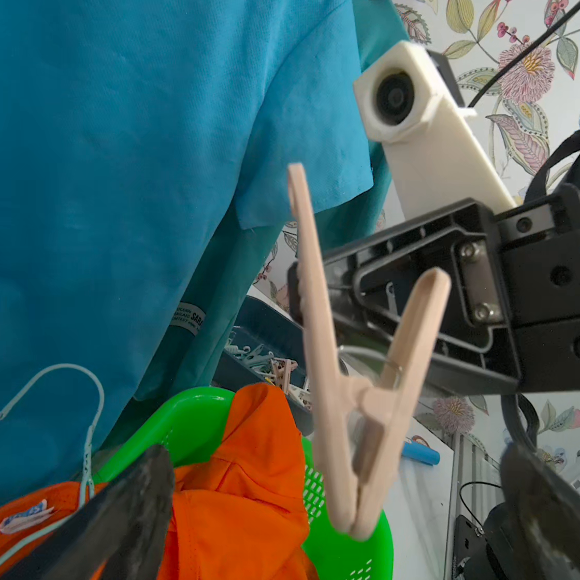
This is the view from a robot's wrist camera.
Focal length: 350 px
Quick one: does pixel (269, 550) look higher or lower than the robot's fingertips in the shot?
lower
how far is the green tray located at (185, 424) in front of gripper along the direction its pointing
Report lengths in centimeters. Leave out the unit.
19.5
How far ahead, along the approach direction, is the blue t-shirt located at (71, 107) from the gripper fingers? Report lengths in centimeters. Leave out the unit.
19.7
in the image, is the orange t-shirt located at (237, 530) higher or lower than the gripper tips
lower
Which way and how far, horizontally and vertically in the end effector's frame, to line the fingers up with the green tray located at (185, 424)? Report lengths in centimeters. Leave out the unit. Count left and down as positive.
(16.0, 21.6)
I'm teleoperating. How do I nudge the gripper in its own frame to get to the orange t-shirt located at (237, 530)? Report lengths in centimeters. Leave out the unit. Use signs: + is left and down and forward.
(9.0, 24.7, 11.5)
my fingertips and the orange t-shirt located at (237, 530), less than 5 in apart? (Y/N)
N
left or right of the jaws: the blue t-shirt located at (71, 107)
left
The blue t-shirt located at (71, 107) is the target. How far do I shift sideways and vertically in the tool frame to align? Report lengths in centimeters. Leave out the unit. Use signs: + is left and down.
(18.2, -7.2)
